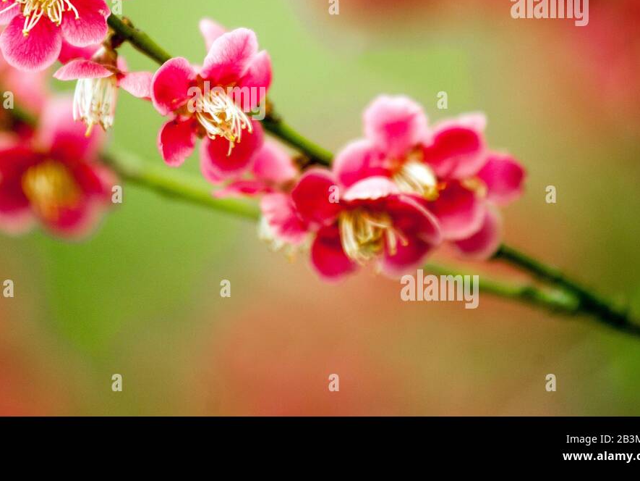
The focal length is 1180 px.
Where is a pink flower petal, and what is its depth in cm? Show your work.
Location: (395, 124)
Opposite edges: (364, 113), (424, 135)
Apparent size = √((424 - 364)² + (135 - 113)²) = 64 px
Real size ≈ 1.1 cm
Depth = focal length × real size / apparent size = 1180 × 1.1 / 64 = 20.3 cm
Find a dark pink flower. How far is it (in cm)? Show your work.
Location: (435, 167)
Opposite edges: (364, 124), (502, 203)
Apparent size = √((502 - 364)² + (203 - 124)²) = 159 px
Real size ≈ 2.8 cm
Depth = focal length × real size / apparent size = 1180 × 2.8 / 159 = 20.8 cm
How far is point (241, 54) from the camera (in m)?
0.190
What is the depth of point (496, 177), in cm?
21.0
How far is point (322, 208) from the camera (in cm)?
20.1
